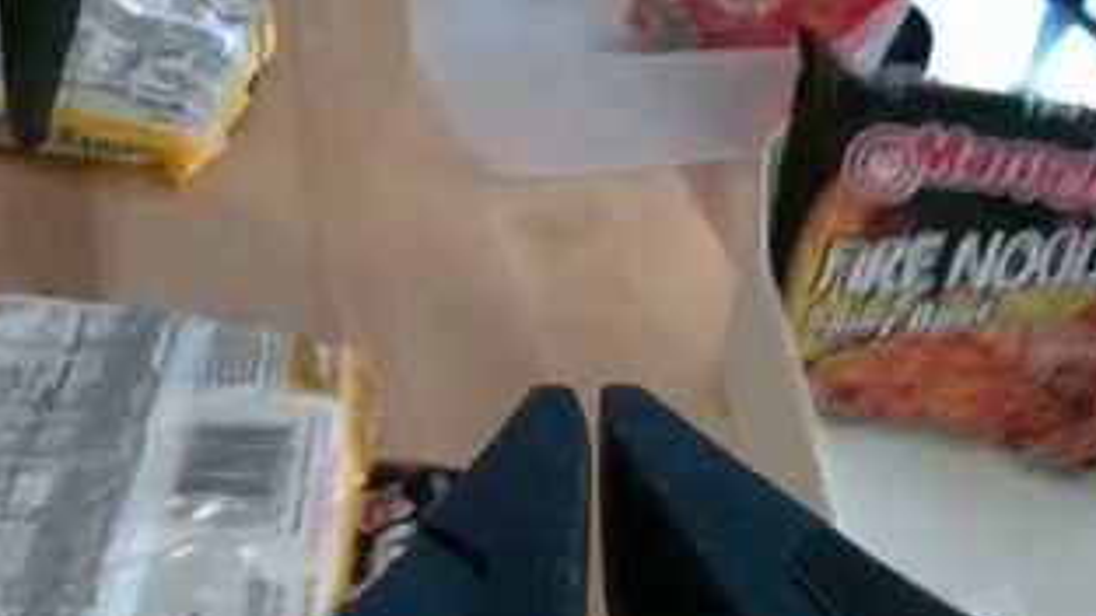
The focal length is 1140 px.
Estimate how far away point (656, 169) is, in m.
0.48
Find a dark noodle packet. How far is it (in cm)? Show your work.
Pixel: (999, 222)
Endpoints: (962, 434), (1040, 100)
Size in the image = √((1040 - 962)² + (434 - 100)²) = 343 px
True size ≈ 10.7 cm
Depth = focal length · true size / size in the image = 1140 · 10.7 / 343 = 35.6 cm
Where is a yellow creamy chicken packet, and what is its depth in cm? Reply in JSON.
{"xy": [173, 47], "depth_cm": 44.1}
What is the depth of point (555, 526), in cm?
7.5
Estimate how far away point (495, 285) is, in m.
0.40
